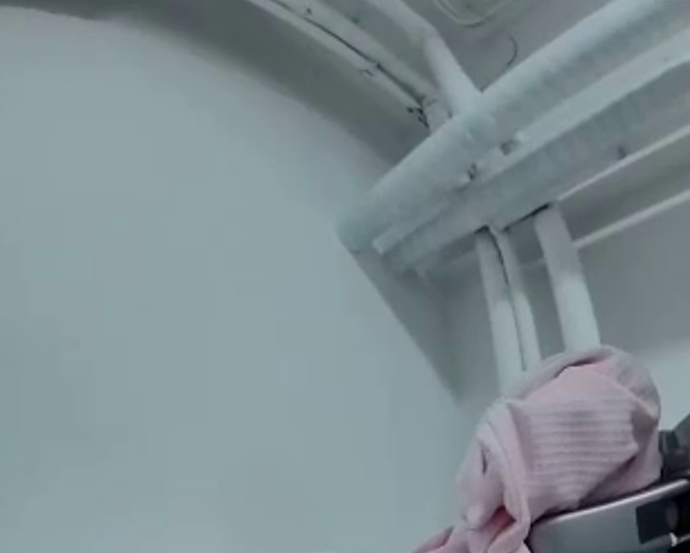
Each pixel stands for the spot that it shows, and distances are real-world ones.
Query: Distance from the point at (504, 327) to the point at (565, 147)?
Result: about 50.0 centimeters
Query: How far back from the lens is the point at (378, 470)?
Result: about 78.7 centimeters
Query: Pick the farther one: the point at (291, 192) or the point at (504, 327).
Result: the point at (291, 192)
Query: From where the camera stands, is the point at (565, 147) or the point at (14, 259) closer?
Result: the point at (14, 259)
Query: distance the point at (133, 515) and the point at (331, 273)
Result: about 80.8 centimeters
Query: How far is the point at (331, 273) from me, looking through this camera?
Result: about 103.5 centimeters
